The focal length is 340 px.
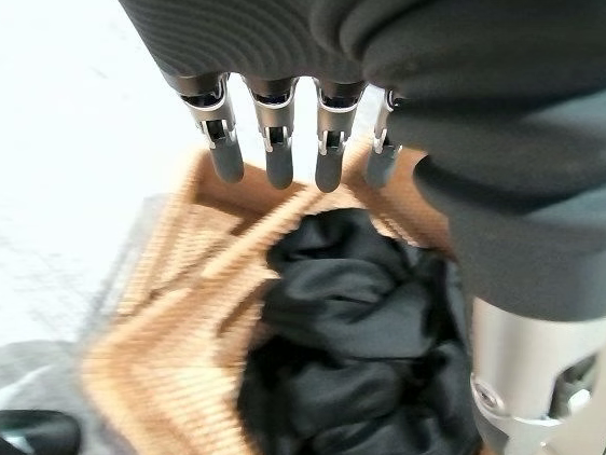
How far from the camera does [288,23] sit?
0.230 ft

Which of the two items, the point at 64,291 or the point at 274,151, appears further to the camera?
the point at 64,291

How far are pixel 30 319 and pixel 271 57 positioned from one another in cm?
44.8

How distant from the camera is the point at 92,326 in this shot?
0.39m

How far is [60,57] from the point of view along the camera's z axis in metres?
0.54

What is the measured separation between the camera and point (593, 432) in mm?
285

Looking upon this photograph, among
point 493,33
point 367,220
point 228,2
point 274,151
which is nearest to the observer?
point 493,33

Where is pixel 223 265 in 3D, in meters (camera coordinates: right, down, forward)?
(-0.065, 0.032, 0.271)

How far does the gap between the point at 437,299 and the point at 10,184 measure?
53.0 cm

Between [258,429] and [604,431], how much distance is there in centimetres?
30.8

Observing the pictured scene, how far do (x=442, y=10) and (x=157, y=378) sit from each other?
31.6 centimetres

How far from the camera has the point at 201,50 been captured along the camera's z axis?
8.3 centimetres

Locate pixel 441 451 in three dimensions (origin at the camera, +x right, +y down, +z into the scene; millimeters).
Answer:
(104, 167, 239)

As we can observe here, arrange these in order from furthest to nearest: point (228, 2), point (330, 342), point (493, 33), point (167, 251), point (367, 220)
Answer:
1. point (167, 251)
2. point (367, 220)
3. point (330, 342)
4. point (228, 2)
5. point (493, 33)

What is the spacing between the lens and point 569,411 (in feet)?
0.21

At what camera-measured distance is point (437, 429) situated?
0.24 m

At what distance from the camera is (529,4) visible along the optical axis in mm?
42

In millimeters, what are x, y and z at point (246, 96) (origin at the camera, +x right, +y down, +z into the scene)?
(-103, -237, 631)

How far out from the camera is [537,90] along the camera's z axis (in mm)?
46

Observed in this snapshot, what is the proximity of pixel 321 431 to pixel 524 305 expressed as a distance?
0.740ft

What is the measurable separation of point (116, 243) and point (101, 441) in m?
0.24

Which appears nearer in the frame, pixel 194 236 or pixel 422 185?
pixel 422 185

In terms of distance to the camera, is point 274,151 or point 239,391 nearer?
point 274,151
